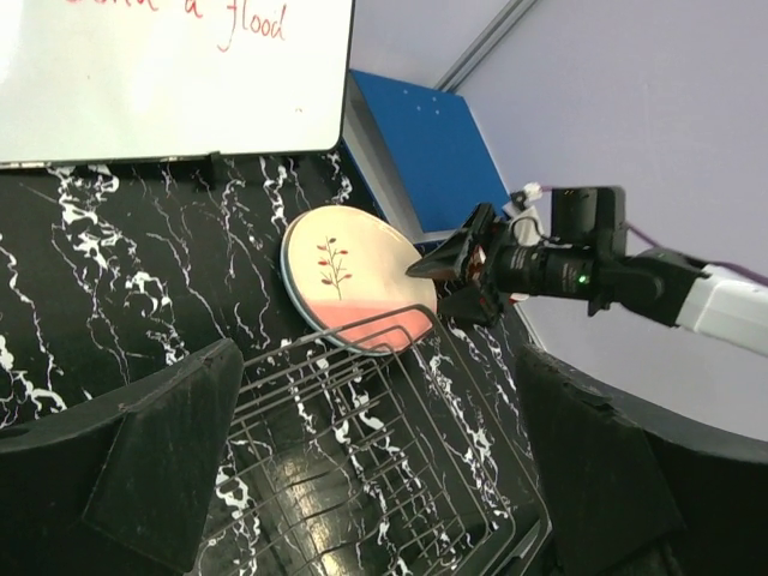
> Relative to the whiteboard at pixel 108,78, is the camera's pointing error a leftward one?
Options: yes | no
no
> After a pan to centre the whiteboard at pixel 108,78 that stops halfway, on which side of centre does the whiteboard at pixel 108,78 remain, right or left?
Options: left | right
left
